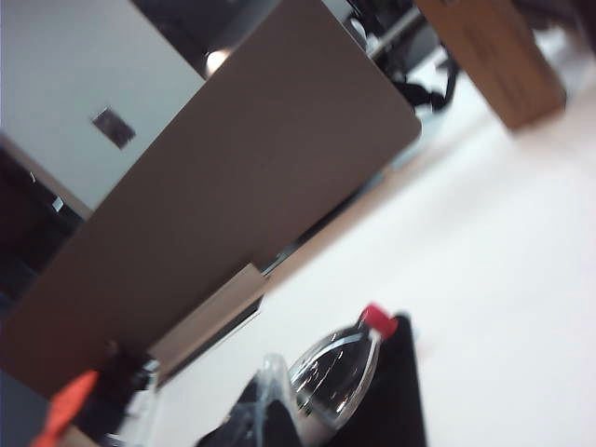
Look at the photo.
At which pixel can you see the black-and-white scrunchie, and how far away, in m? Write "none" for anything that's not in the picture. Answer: none
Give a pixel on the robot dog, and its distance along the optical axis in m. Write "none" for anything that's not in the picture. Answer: none
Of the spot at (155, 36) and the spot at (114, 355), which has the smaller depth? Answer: spot at (114, 355)
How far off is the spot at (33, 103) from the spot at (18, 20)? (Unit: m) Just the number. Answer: 0.42
